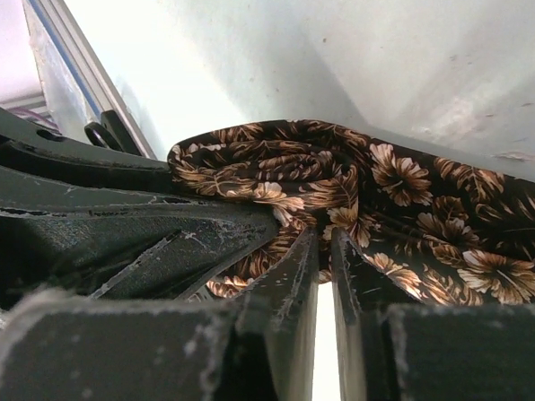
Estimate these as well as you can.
The fabric at (479, 237) is positioned to the gripper's right.
